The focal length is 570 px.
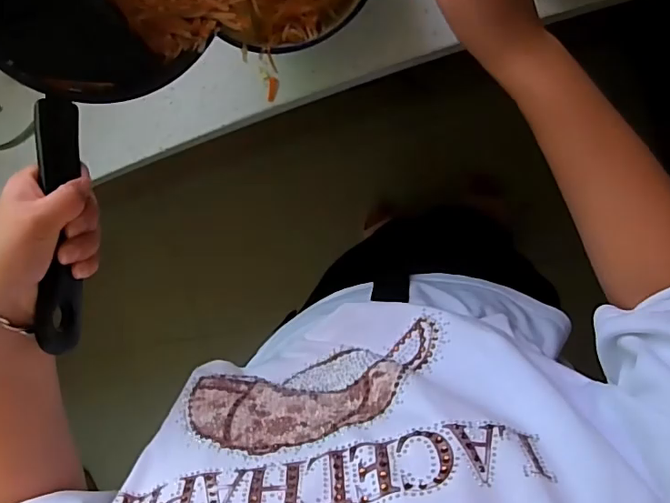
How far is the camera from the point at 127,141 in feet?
1.92

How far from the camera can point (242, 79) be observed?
53.3 centimetres

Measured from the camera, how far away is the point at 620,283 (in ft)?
1.05

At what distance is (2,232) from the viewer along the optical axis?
286mm

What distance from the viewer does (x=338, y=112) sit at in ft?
4.07

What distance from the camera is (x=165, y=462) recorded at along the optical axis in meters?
0.30

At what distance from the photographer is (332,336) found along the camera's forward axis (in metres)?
0.41

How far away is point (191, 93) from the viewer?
0.55m
